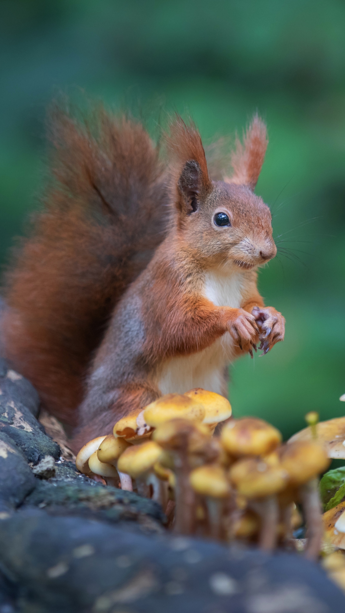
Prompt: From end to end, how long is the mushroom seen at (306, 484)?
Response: 5.3 centimetres end to end.

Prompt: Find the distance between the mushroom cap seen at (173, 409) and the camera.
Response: About 40.4 centimetres from the camera.

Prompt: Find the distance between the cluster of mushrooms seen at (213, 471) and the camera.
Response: It's roughly 34.5 centimetres from the lens.

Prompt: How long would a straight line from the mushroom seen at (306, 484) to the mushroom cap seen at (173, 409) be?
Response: It comes to 8.5 centimetres.

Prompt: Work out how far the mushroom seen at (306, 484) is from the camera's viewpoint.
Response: About 35.3 centimetres from the camera.

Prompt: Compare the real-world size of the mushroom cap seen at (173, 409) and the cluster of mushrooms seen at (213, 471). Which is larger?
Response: The cluster of mushrooms comes out bigger.

